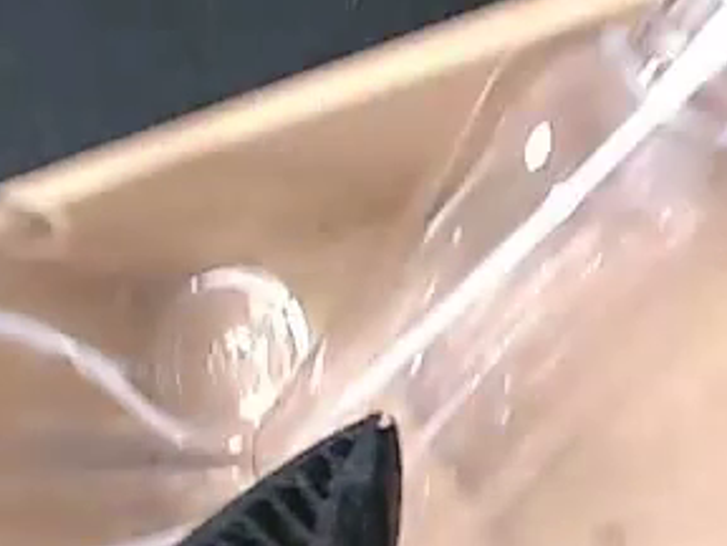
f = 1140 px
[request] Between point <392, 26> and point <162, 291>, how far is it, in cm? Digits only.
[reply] 7.5
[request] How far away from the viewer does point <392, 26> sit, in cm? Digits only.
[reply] 22.8
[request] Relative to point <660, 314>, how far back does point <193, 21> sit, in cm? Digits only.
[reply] 6.2
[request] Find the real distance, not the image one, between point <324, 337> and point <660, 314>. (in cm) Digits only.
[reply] 7.2
